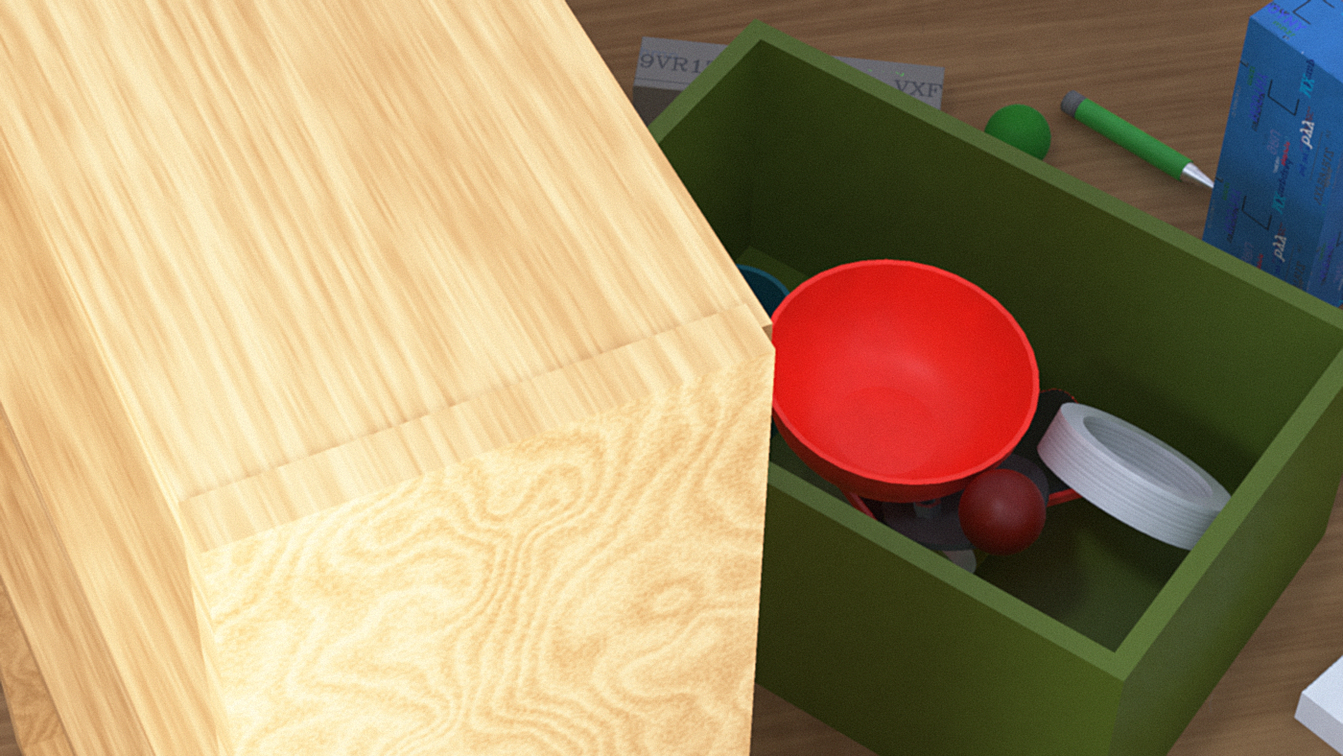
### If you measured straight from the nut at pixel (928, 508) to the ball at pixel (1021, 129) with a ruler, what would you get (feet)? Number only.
1.1

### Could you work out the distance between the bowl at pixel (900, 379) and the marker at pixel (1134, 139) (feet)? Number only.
1.0

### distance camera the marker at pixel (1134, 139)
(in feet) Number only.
6.3

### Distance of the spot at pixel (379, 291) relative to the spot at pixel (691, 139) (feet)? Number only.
2.9

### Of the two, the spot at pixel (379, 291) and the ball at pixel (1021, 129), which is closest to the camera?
spot at pixel (379, 291)

